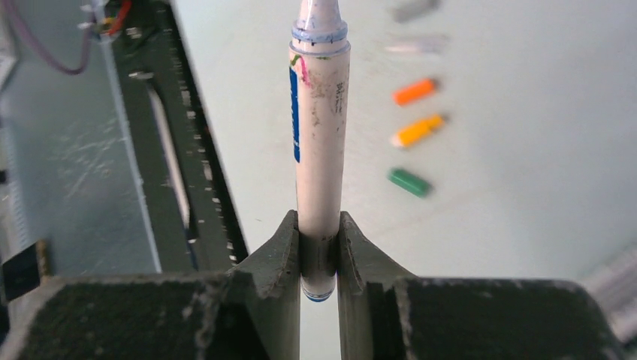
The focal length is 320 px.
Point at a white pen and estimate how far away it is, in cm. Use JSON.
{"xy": [319, 44], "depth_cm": 7.2}
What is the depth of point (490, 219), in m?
0.235
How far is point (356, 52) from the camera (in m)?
0.290
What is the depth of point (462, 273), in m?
0.244
